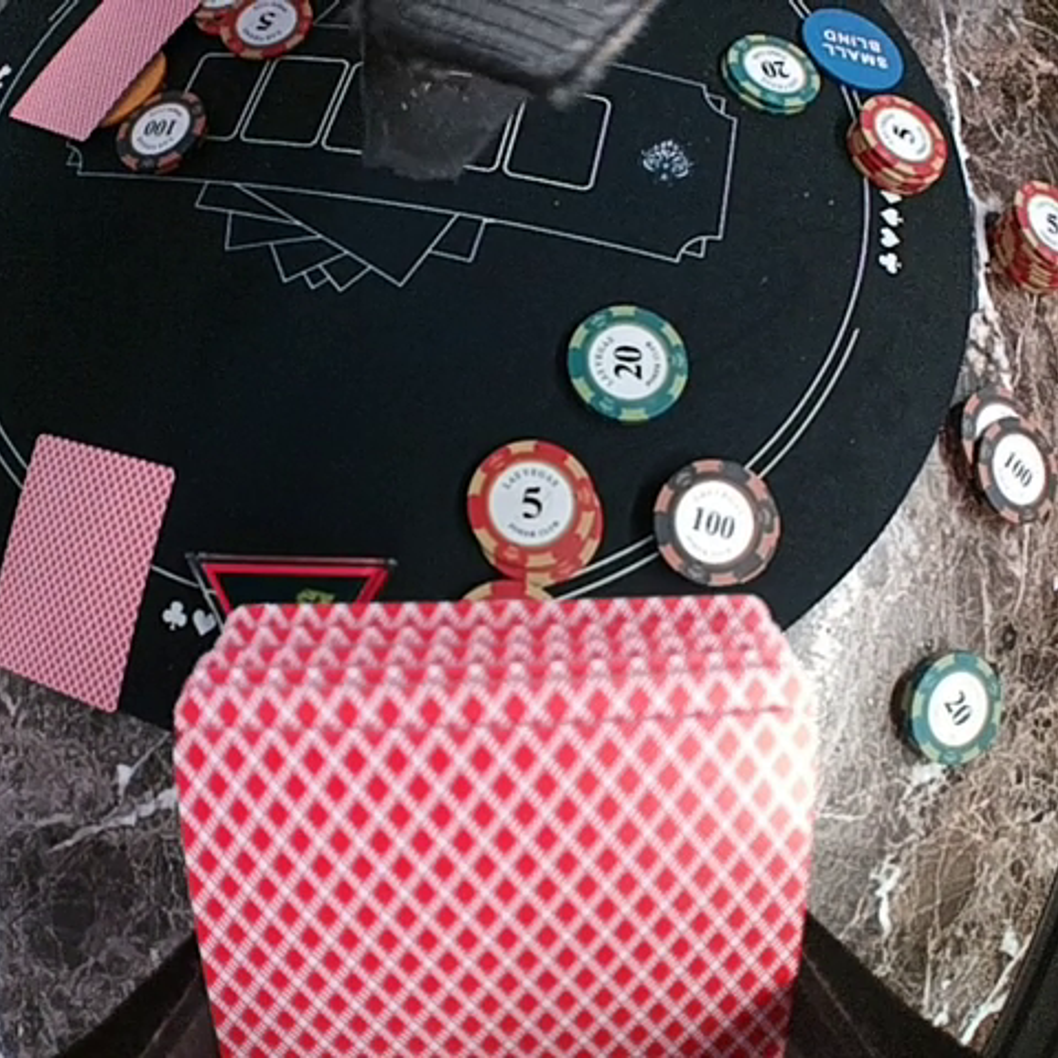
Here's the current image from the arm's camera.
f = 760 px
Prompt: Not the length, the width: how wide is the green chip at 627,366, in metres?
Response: roughly 0.040 m

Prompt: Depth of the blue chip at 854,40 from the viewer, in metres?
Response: It's 0.259 m away.

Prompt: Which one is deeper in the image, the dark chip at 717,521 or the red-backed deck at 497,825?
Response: The dark chip is deeper.

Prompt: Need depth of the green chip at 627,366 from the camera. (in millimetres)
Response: 240 mm from the camera.

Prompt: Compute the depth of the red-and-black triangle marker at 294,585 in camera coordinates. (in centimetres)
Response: 23.7 cm or so.

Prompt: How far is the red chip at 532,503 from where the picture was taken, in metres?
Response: It's about 0.235 m away.

